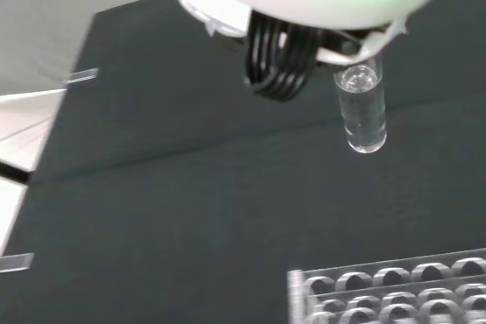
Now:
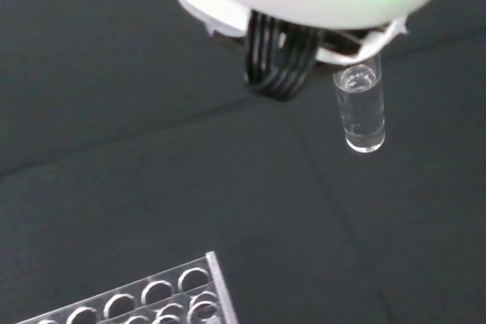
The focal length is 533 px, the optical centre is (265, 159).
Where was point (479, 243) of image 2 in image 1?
out of view
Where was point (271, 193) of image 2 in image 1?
out of view
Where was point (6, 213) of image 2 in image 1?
[400, 147]
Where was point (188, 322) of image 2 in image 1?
out of view
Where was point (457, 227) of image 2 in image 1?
out of view
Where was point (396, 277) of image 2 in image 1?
out of view
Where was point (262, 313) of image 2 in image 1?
out of view
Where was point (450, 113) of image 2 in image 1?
out of view
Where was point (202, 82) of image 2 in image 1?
out of view
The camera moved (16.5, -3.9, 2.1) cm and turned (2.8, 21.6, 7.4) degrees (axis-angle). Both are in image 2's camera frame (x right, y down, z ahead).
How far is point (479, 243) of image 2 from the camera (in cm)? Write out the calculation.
In image 1: out of view, so can't triangulate
Depth by eye ≈ 42.2 cm
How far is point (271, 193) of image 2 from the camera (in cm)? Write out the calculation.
In image 1: out of view, so can't triangulate
Depth by eye ≈ 47.0 cm
